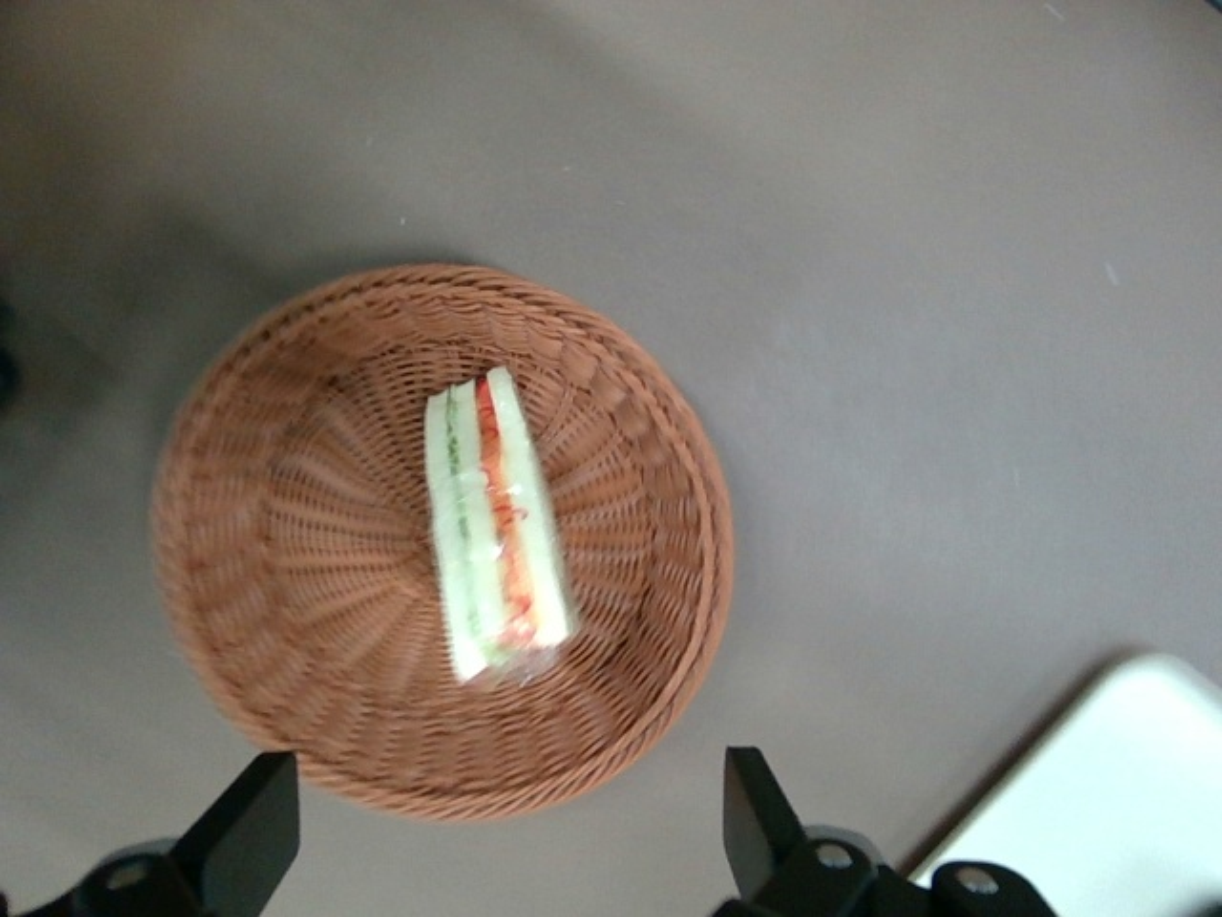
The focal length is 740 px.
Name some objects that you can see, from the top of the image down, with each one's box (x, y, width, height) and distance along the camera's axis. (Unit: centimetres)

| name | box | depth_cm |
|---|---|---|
| brown wicker basket | [153, 266, 580, 554] | 41.1 |
| wrapped sandwich | [426, 367, 149, 315] | 30.7 |

